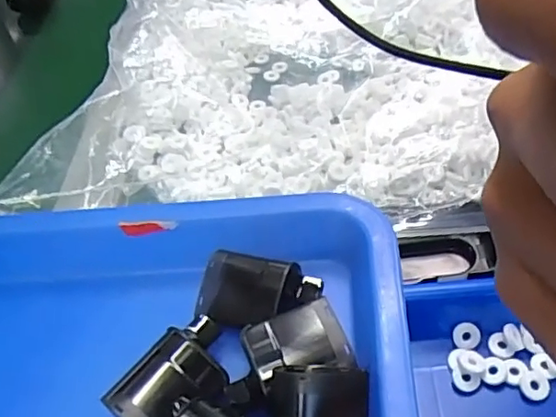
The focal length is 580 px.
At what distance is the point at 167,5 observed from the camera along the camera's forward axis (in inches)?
18.50

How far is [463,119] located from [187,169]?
7.40 inches

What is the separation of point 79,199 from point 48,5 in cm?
36.7

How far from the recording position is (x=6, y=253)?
0.32m

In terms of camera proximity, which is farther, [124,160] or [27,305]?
[124,160]

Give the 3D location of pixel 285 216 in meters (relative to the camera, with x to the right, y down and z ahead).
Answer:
(0.004, 0.004, 0.296)

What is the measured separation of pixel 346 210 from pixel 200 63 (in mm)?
228

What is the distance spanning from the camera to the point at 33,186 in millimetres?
371

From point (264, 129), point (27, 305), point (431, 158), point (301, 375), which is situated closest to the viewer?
point (301, 375)

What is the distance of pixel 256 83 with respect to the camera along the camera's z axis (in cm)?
47.2

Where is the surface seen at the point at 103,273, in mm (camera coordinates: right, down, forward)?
(-92, 34, 318)

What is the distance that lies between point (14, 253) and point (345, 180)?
0.19 meters

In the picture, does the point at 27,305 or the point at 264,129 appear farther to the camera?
the point at 264,129

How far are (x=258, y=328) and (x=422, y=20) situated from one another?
0.32 metres

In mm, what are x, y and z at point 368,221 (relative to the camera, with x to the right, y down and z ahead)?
(44, 6, 280)

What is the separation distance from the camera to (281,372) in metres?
0.24

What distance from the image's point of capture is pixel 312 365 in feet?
0.79

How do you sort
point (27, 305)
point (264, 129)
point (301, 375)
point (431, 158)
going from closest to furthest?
point (301, 375)
point (27, 305)
point (431, 158)
point (264, 129)

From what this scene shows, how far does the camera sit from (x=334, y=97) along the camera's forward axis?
418 millimetres

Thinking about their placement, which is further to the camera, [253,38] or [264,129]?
[253,38]

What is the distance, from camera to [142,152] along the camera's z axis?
1.368ft

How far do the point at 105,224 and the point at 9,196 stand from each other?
93 mm

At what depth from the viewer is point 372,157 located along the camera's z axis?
14.85 inches
